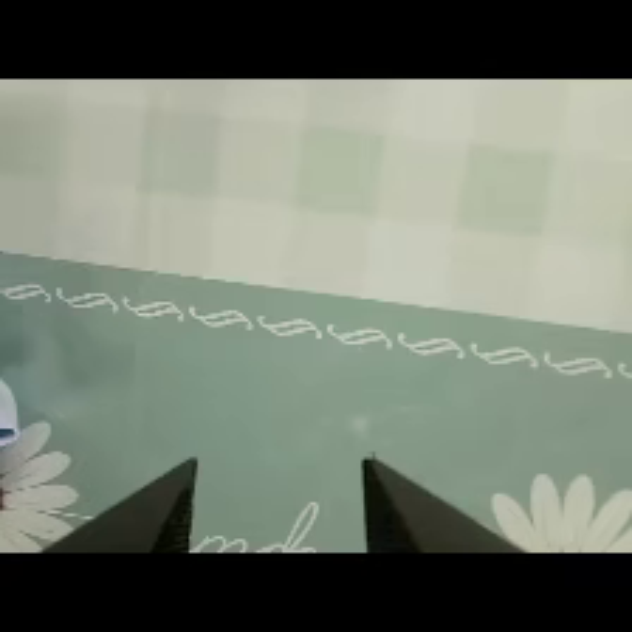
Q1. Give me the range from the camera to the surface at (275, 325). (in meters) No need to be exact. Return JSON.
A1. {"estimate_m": 0.34}

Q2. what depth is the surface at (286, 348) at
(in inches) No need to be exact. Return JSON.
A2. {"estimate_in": 13}

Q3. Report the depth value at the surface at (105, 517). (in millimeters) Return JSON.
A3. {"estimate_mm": 147}

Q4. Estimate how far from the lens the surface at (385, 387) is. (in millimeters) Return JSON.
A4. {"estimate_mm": 333}

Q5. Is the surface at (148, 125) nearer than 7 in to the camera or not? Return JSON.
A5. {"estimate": false}

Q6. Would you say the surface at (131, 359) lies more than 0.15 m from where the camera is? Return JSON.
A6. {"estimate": true}

